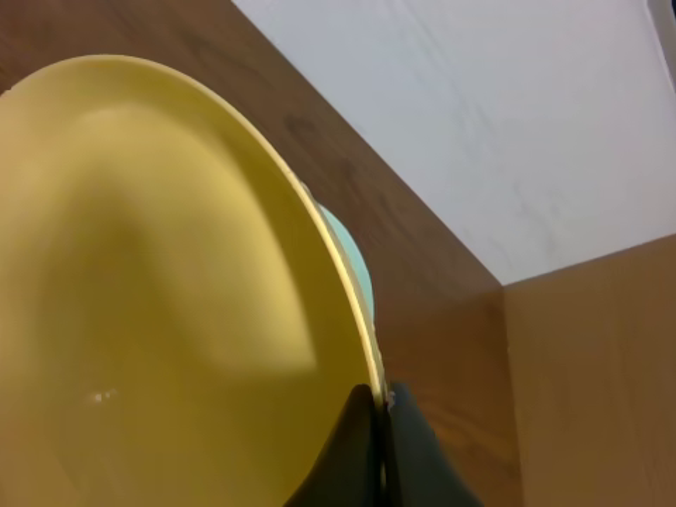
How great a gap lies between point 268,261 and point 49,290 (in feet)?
0.28

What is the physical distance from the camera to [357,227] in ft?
1.82

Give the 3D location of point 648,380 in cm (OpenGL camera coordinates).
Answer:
(46.5, -19.1, -65.1)

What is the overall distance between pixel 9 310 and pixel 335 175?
0.43m

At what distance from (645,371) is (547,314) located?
0.18 m

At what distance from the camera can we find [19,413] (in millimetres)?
157

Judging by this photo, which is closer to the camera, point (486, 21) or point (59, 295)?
point (59, 295)

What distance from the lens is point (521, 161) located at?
64.5cm

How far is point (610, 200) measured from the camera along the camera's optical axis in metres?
0.69

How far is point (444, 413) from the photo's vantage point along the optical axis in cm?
56.8

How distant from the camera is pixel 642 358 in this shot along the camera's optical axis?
26.45 inches

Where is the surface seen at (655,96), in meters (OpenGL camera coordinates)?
(0.402, 0.199, -0.547)

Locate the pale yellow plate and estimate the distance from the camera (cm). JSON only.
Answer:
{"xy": [133, 310], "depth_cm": 14.7}

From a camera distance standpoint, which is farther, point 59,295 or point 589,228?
point 589,228

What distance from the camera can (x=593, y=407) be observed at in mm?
679

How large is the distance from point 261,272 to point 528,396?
757 mm

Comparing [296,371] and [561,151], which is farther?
[561,151]

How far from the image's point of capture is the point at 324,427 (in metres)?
0.11
